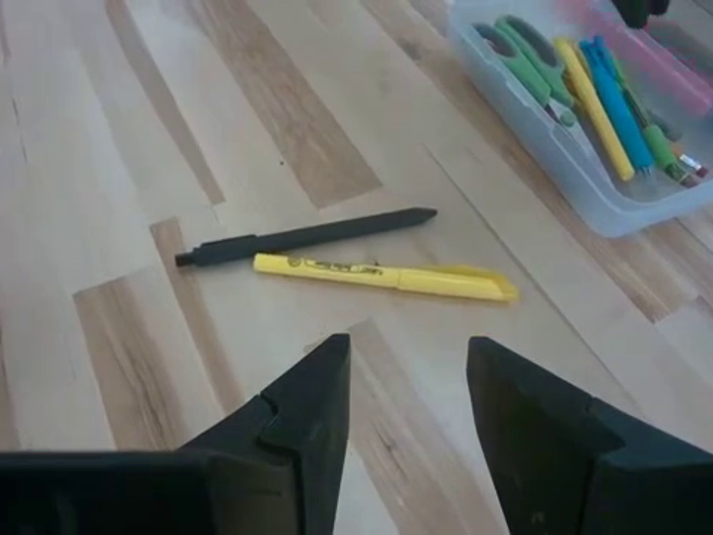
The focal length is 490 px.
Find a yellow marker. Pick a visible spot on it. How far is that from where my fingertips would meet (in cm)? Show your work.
Where the fingertips would meet: at (413, 353), depth ≈ 10.9 cm
Yellow marker: at (458, 281), depth ≈ 25.2 cm
Ahead = object depth - fingertip depth = 25.2 - 10.9 = 14.3 cm
Right of the fingertips ≈ 3.7 cm
Down from the fingertips ≈ -1.3 cm
Distance = sqrt(ahead^2 + right^2 + down^2) = sqrt(14.3^2 + 3.7^2 + (-1.3)^2) = 14.8 cm
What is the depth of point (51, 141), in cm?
28.2
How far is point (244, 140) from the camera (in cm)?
30.2
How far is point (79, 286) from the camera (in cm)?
23.5
